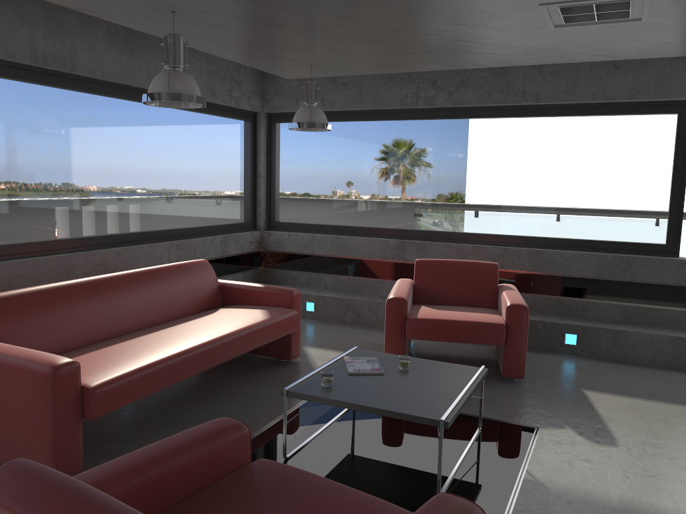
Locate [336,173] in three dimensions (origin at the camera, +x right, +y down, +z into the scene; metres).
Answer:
(-0.08, -1.03, 7.29)

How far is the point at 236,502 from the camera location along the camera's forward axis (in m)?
2.07

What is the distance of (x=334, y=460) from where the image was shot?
3.49 meters

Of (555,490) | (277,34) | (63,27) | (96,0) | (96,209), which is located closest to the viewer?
(555,490)

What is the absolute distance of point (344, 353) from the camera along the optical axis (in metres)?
4.16

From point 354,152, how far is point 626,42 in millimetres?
3535

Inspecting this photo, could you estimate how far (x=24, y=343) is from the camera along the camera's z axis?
3667 mm

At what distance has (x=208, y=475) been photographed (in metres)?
2.19

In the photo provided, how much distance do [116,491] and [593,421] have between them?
3375 mm

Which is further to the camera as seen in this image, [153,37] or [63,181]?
[153,37]

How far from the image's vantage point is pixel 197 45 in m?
4.60

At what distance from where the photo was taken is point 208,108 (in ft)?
21.7

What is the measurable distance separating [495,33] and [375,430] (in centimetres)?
278

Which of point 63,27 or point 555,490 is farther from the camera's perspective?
point 63,27

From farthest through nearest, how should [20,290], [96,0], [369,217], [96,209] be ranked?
[369,217] → [96,209] → [20,290] → [96,0]

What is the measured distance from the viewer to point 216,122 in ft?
22.5

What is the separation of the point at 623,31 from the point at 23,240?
4665 millimetres

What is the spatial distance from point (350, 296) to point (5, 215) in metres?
3.61

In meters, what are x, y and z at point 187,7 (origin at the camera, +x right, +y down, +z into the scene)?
(-0.93, -1.50, 3.55)

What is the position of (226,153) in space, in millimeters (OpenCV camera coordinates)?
(-1385, -1233, 7077)

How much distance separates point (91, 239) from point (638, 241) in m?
5.25

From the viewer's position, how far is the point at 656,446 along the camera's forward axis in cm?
378

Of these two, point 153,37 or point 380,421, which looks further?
point 153,37
